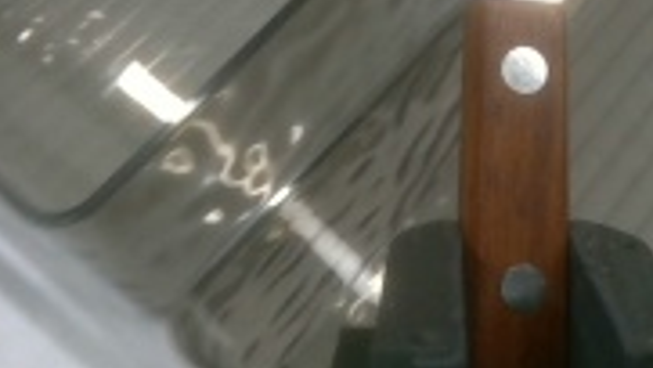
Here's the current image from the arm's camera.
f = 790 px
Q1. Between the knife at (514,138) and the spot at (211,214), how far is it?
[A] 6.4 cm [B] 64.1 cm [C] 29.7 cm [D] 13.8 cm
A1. D

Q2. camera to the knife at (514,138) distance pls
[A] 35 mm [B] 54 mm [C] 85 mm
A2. C

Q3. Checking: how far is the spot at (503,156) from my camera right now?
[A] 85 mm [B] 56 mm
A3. A

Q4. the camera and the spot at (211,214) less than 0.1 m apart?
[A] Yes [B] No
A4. B

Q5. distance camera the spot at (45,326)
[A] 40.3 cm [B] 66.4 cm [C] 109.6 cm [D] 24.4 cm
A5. D

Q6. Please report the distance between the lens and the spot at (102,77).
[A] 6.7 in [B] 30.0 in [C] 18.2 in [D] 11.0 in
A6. D

